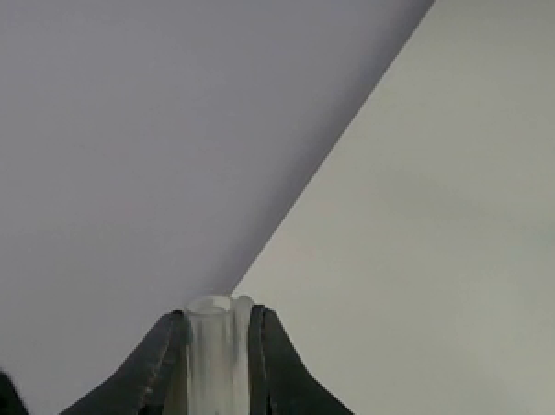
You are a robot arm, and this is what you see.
1. Depth of the point at (81, 197) from the viewer? I need it in centimeters. Digits only.
61.2
2. I want the one farther from the camera, the point at (87, 362) or the point at (489, 414).
point at (87, 362)
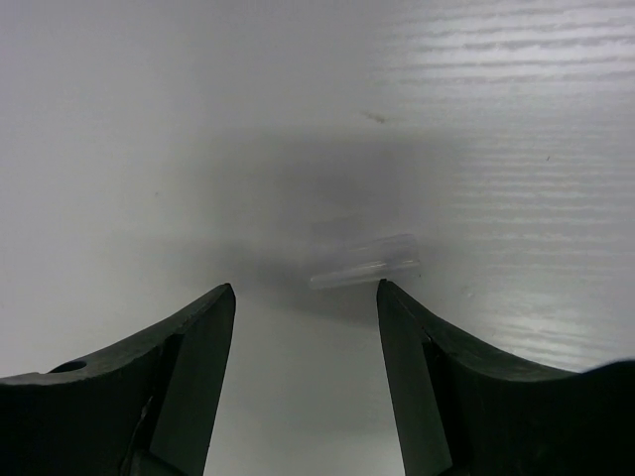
3. Depth of the point at (281, 297) from the viewer? I need it in centimeters. Digits only.
16.2
4. I want the one farther from the camera, the point at (264, 446) or the point at (224, 130).
point at (264, 446)
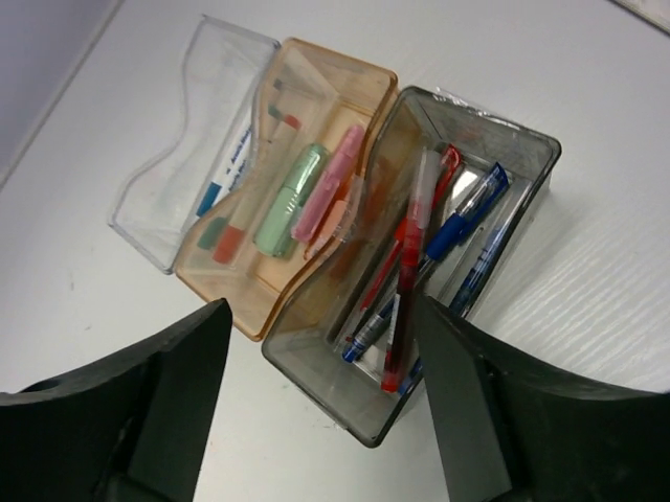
5. Depth of the point at (209, 441) from the viewer? I need it in centimeters. Digits only.
31.2
6. I want the one farther from the camera, the point at (326, 69) or the point at (226, 420).
point at (226, 420)
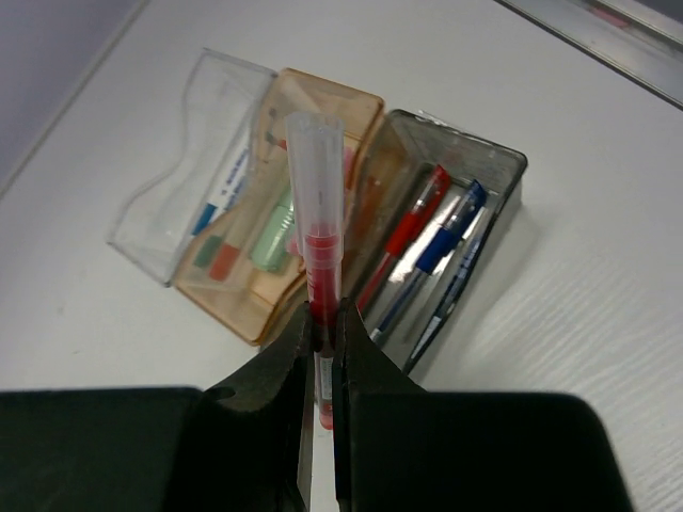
7. Depth of the point at (243, 301) from the viewer? I need it in centimeters. Digits only.
31.3
8. I want the one farther from the camera, the point at (437, 323) or the point at (2, 96).
point at (2, 96)
